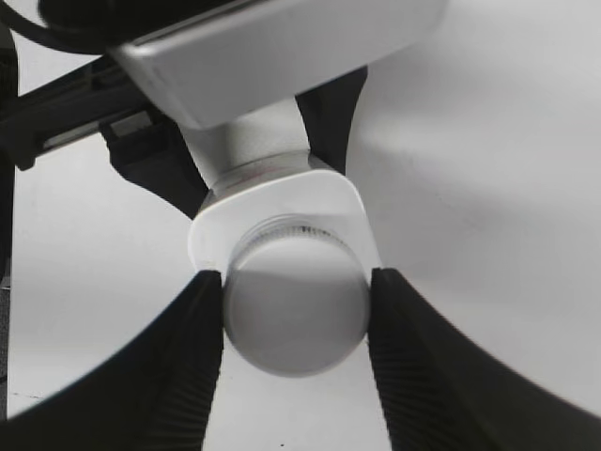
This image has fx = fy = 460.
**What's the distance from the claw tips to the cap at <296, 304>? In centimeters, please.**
0.4

